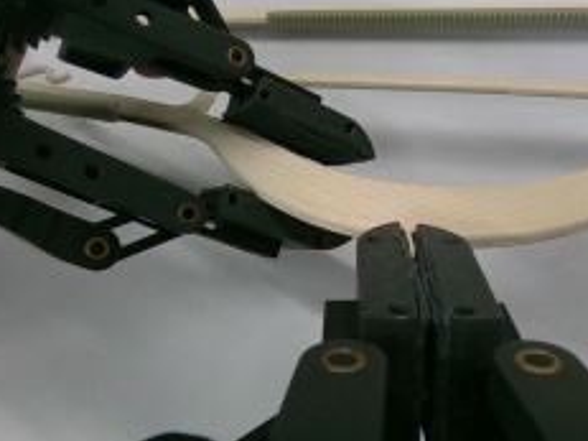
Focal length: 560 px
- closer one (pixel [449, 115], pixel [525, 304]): Pixel [525, 304].
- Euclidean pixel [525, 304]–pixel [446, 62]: 9.5 cm.
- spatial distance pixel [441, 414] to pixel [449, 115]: 13.8 cm.
